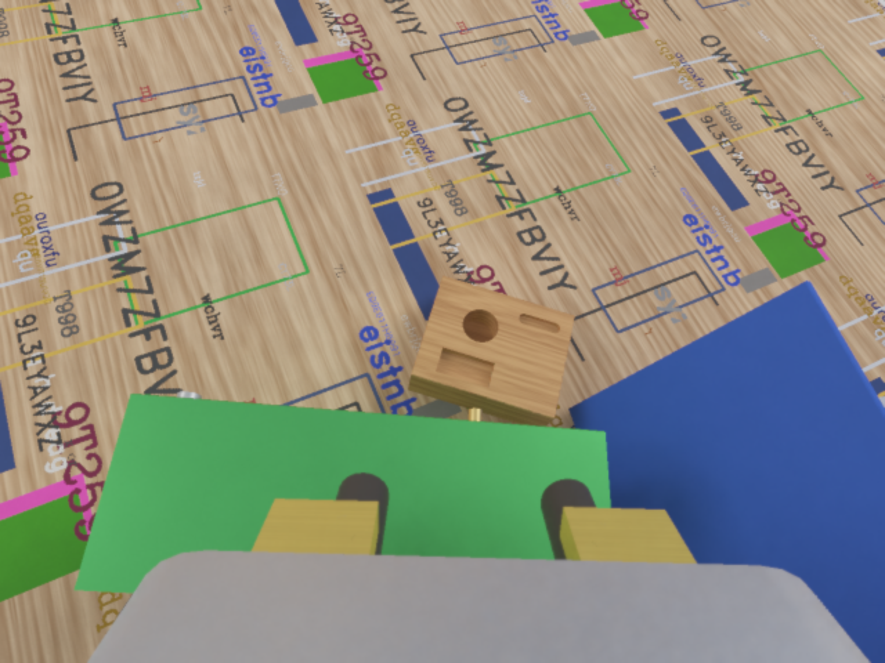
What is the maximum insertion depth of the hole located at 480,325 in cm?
Approximately 1.7 centimeters
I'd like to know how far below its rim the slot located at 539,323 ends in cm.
Approximately 0.3 centimeters
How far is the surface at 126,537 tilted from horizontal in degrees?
Approximately 0°
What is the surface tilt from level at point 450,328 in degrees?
Approximately 0°
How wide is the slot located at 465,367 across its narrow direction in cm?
Approximately 1.6 centimeters
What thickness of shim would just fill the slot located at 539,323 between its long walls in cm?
Approximately 0.7 centimeters
